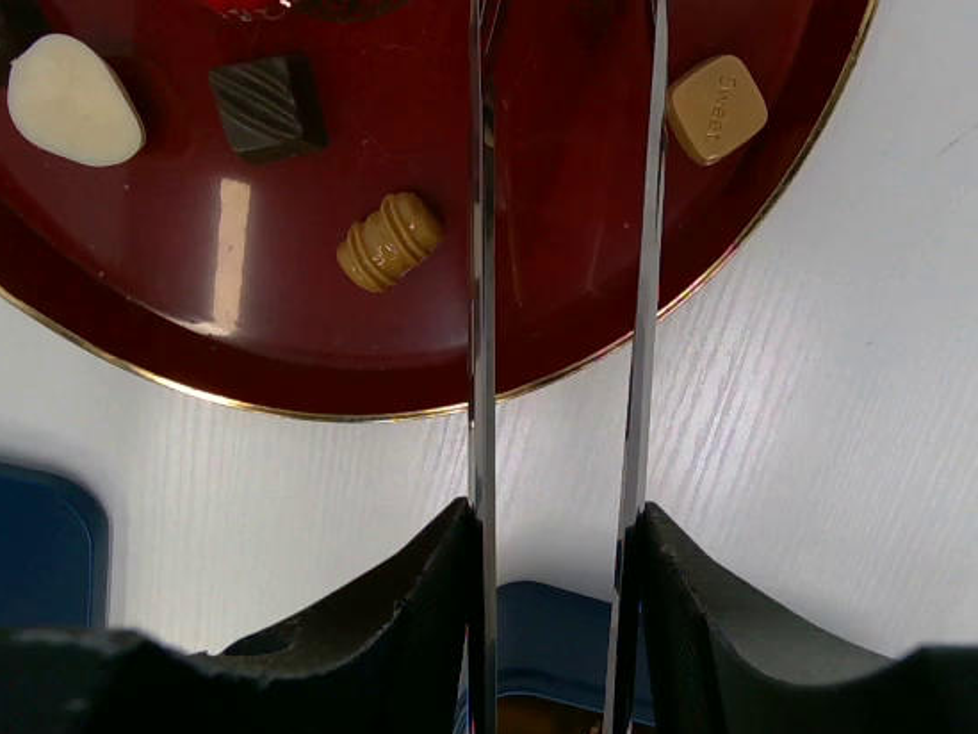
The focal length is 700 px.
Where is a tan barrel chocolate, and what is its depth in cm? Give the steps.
Location: (387, 237)
Edge pixels: (350, 276), (428, 207)
Size in the image = √((428 - 350)² + (276 - 207)²) = 104 px
Actual size ≈ 3.2 cm
Depth = focal length × actual size / size in the image = 700 × 3.2 / 104 = 21.5 cm
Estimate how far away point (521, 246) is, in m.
0.223
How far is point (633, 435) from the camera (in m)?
0.252
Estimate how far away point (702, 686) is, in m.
0.074
